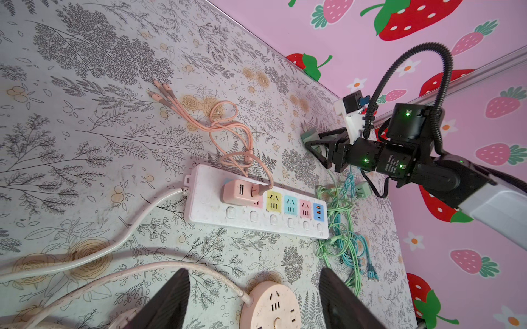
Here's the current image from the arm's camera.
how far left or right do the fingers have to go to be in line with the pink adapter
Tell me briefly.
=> Looks like 2.1 centimeters left.
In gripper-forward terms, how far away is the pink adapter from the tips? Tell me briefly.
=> Roughly 14.2 centimeters ahead of the tips.
